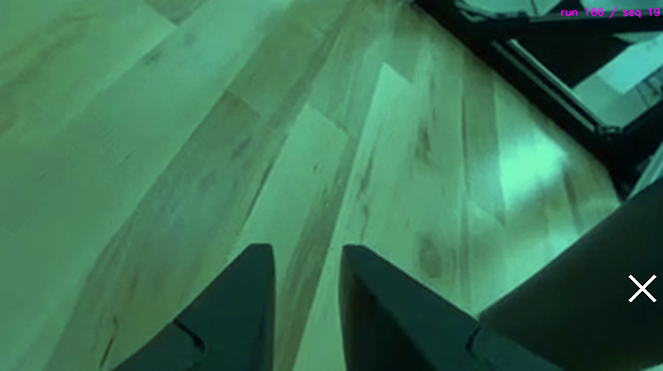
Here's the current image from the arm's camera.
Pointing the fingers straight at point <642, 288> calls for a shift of 164 mm to the right and 92 mm down.
